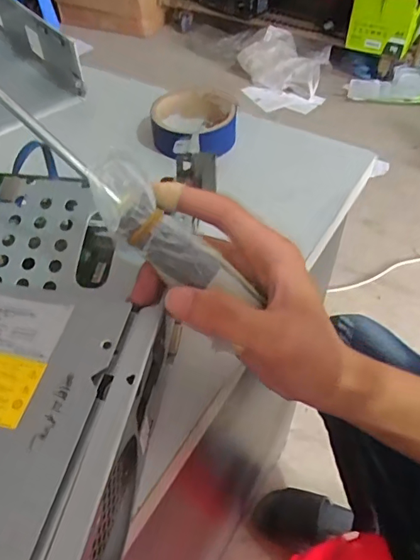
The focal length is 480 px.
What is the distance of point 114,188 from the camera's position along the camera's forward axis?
248 mm

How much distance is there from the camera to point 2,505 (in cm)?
19.8

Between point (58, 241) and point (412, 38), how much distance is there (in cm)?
227.0

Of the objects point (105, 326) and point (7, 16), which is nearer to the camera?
point (105, 326)

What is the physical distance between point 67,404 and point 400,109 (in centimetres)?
209.6

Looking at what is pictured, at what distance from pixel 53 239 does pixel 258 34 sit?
2303 mm

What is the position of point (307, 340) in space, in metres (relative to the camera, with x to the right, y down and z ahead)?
(0.049, 0.030, 0.243)

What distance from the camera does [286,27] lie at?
2.168 m

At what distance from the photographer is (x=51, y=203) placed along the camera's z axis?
34.3cm

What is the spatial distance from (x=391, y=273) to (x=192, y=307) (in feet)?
4.108

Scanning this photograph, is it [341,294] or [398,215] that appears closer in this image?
[341,294]

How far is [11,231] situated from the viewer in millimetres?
338

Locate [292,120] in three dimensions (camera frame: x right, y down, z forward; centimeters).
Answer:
(36.9, -71.8, 215.5)

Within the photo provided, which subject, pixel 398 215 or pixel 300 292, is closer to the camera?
pixel 300 292

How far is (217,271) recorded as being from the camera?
25.7 centimetres

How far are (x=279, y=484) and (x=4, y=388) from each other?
872 millimetres

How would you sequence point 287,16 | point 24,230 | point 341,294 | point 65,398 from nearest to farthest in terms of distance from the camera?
point 65,398 → point 24,230 → point 341,294 → point 287,16

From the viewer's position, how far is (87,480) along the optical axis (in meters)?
0.211

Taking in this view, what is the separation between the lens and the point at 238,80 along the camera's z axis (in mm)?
2209

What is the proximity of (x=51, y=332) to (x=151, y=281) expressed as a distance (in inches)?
2.34

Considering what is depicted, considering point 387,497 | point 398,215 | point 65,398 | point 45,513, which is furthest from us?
point 398,215

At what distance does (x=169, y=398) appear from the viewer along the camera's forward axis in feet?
1.041

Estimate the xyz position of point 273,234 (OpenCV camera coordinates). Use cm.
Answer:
(3.5, -2.5, 26.7)
